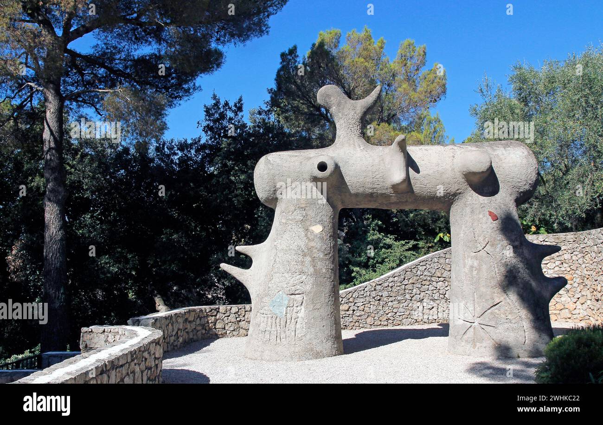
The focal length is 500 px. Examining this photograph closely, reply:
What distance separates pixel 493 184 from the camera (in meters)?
8.97

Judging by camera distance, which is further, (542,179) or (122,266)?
(122,266)

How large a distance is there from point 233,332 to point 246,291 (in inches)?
186

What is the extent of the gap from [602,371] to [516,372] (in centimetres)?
224

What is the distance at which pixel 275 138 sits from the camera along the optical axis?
700 inches

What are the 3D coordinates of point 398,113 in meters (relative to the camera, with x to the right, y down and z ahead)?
(3.75, -3.83, 19.45)

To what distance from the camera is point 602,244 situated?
1295 cm

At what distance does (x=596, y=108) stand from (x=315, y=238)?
11626 mm

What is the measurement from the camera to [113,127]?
1334 cm

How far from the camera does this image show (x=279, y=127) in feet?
59.2

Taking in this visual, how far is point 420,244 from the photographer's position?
17734 mm

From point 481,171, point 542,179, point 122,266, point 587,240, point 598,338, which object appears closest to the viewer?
point 598,338

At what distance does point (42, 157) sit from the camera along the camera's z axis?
16062 millimetres

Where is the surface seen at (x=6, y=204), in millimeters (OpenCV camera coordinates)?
(-9520, -270, 16297)

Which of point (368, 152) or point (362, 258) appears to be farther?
point (362, 258)

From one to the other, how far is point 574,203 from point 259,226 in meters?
10.1

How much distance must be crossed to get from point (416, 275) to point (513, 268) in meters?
5.31

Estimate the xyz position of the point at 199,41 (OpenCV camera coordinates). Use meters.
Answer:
(-2.95, -4.94, 14.55)

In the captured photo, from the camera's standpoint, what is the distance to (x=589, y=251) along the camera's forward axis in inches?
529

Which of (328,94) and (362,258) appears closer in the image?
(328,94)

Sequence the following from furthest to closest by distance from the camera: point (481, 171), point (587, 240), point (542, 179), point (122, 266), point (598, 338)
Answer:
point (122, 266)
point (587, 240)
point (542, 179)
point (481, 171)
point (598, 338)

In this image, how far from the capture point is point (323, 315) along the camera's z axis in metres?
8.97

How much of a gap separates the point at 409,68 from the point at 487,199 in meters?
12.1
